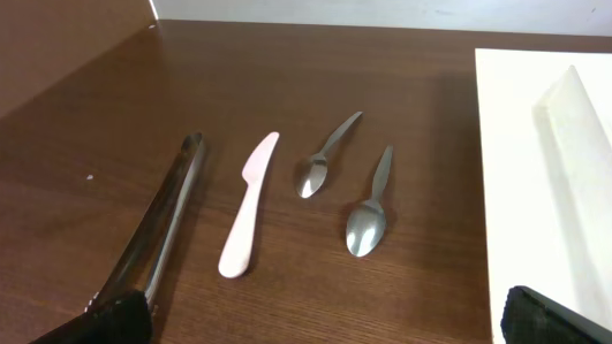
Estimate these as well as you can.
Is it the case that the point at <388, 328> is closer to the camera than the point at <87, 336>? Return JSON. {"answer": false}
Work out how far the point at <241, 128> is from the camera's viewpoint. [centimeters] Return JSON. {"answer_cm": 40.9}
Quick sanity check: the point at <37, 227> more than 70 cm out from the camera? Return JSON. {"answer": false}
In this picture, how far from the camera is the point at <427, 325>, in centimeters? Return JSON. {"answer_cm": 22.4}
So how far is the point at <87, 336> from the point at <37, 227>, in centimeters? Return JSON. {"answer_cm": 31.7}
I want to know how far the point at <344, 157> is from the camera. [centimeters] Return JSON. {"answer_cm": 35.3}
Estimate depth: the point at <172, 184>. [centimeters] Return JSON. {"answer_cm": 33.7}
